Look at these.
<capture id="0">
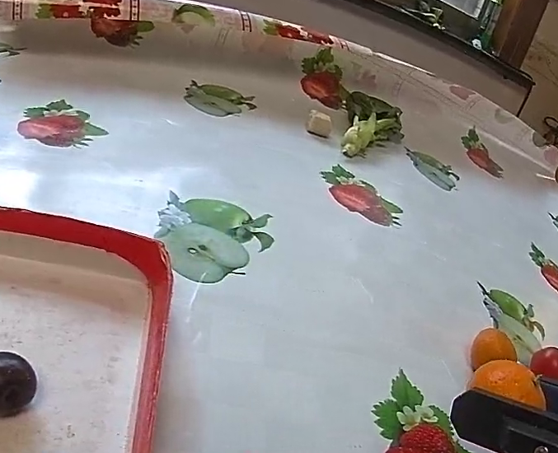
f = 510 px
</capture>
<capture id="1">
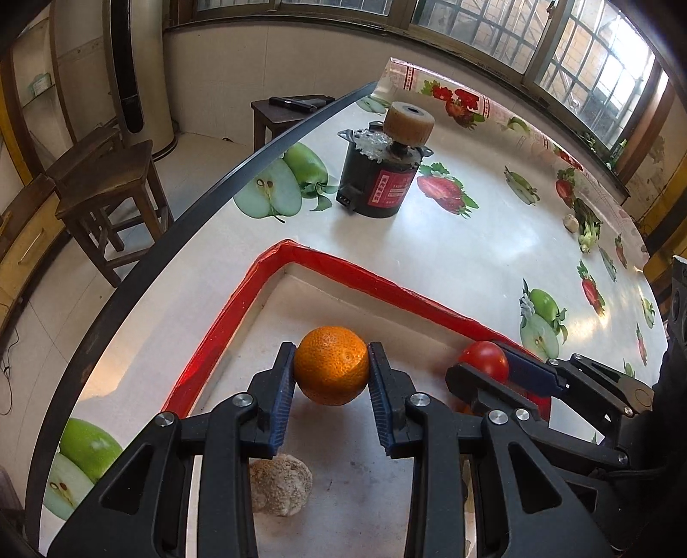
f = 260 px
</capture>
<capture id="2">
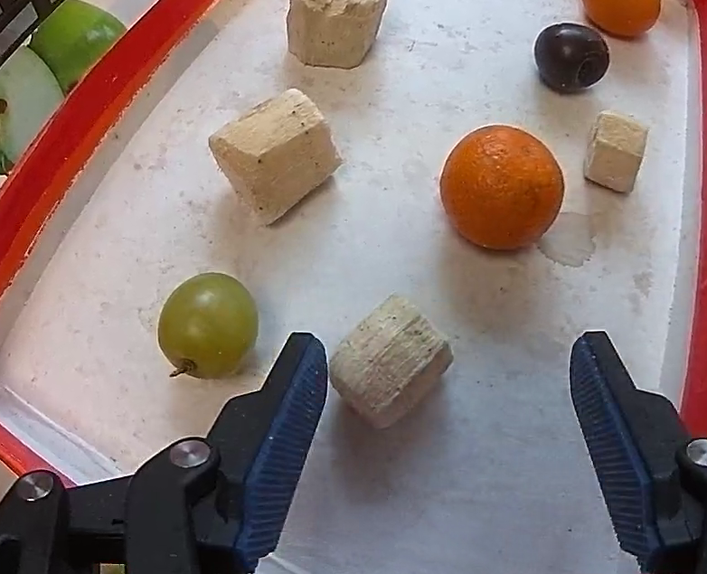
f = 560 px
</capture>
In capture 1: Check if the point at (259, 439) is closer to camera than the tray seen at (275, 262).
yes
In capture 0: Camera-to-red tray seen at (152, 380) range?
0.194 metres
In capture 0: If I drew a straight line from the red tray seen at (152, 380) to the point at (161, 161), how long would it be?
0.233 metres
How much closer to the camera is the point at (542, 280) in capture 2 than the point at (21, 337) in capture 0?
0.051 metres
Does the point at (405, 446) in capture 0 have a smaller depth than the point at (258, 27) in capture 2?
no
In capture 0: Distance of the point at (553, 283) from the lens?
0.507 metres
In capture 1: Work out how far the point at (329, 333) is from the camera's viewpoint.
0.110 metres
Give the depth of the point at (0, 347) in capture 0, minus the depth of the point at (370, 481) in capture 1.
0.093 metres
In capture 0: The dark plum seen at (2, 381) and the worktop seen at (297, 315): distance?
0.176 metres
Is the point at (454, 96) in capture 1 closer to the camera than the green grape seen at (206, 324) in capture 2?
no
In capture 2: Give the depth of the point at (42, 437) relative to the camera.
0.143 metres
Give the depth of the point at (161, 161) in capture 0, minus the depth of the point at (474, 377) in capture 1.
0.285 metres
